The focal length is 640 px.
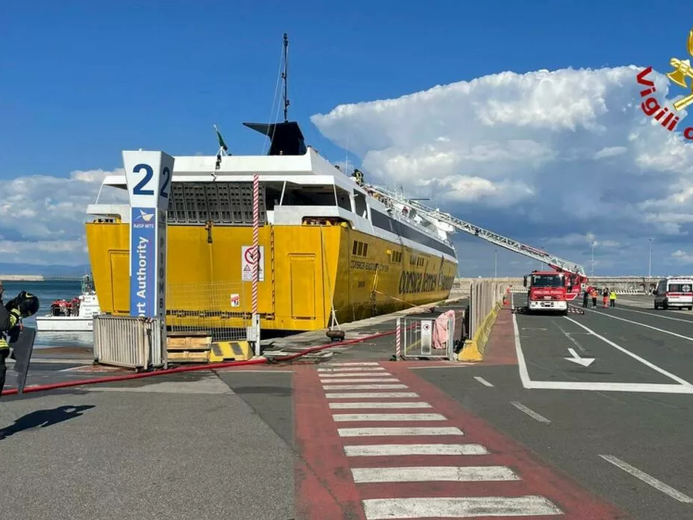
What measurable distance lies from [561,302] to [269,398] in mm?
31202

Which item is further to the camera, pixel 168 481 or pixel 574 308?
pixel 574 308

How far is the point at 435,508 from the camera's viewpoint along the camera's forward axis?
5284 mm

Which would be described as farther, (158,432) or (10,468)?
(158,432)

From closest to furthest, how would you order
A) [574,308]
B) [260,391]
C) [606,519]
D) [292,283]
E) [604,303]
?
1. [606,519]
2. [260,391]
3. [292,283]
4. [574,308]
5. [604,303]

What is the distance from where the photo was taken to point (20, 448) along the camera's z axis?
735cm

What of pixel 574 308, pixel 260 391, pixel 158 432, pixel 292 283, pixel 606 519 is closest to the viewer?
pixel 606 519

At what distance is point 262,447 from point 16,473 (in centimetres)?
252

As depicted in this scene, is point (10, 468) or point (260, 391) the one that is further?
point (260, 391)

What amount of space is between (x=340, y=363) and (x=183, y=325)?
14.3m

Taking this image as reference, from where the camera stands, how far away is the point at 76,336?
141 ft

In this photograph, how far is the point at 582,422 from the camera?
8.89m

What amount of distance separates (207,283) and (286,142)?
11.2 meters

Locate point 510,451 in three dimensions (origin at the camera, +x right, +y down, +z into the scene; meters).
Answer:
(1.87, 2.18, 7.22)

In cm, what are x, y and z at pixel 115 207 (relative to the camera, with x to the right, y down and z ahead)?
(-1020, -233, 2830)

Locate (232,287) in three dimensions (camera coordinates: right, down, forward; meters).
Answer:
(-5.04, 1.19, 28.21)

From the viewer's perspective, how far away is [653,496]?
223 inches

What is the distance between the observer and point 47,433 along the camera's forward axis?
8.12 metres

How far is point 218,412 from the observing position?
9.61 meters

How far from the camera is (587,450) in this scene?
7.31 m

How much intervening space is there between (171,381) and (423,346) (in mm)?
6560

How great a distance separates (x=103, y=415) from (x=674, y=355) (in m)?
15.3

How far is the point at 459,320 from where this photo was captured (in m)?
30.0
